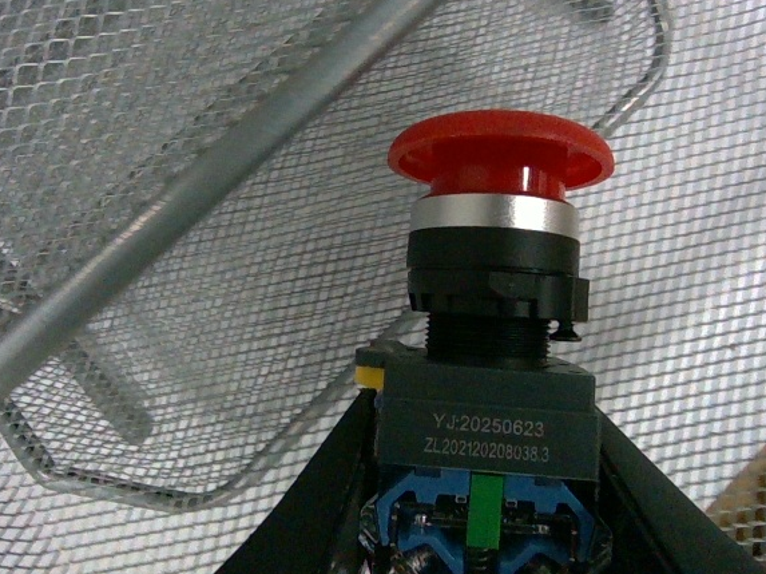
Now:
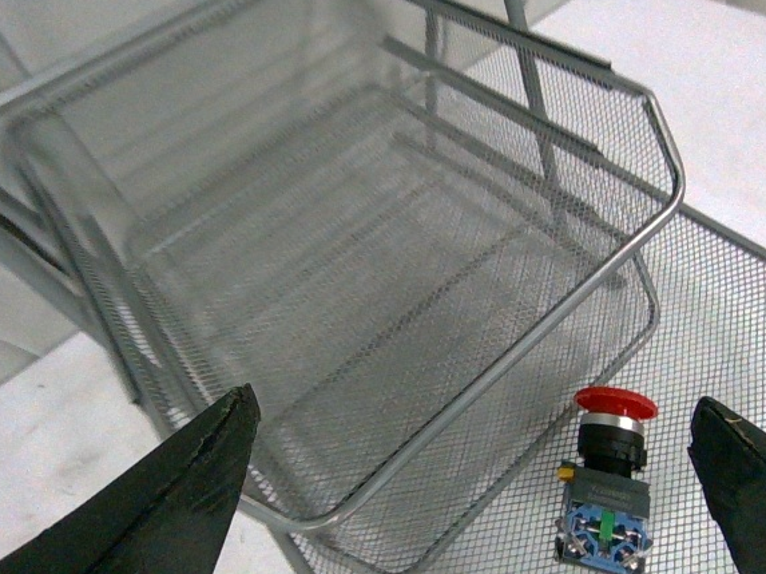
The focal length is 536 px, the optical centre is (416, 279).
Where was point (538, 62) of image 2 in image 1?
out of view
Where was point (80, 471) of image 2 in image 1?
out of view
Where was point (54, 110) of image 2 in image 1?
out of view
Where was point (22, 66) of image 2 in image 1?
out of view
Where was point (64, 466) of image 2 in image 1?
out of view
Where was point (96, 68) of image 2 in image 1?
out of view
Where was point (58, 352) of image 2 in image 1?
out of view
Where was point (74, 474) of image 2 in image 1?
out of view
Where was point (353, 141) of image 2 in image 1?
out of view
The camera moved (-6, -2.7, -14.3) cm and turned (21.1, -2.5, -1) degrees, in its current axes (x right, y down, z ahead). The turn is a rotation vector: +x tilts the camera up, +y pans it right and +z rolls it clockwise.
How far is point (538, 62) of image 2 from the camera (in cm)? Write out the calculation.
Same point in image 1: out of view, so can't triangulate
Depth: about 29.4 cm
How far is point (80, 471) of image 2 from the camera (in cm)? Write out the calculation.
Same point in image 1: out of view, so can't triangulate
Depth: about 36.2 cm
